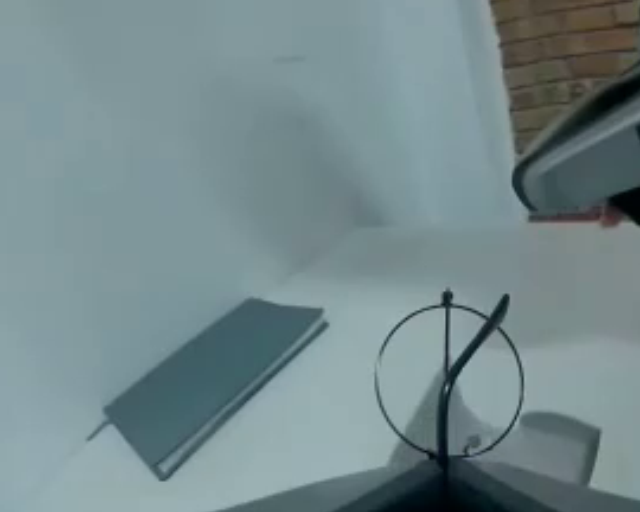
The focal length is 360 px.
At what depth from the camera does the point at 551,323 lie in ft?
0.885

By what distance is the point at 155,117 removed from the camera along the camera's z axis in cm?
44.2

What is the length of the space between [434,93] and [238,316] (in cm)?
65.6

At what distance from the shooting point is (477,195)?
823 mm

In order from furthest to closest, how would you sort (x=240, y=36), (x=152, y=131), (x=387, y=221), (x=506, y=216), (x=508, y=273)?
(x=506, y=216) > (x=387, y=221) > (x=240, y=36) > (x=152, y=131) > (x=508, y=273)

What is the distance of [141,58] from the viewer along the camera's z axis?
0.423 metres

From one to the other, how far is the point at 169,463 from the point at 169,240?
0.852 ft

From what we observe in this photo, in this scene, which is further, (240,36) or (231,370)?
(240,36)

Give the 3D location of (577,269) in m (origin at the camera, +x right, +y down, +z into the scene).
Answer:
(0.279, 0.010, 0.325)

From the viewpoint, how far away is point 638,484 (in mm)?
120

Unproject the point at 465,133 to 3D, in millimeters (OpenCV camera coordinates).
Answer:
(326, -297, 779)

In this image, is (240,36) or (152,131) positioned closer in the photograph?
(152,131)

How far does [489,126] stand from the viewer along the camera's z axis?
31.31 inches

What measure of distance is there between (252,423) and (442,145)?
2.455ft

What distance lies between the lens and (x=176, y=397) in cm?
36.4

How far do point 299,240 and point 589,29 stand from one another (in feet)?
2.855

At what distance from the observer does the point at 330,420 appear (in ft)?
0.910

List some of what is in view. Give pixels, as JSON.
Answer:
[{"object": "wire glasses", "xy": [449, 375]}]
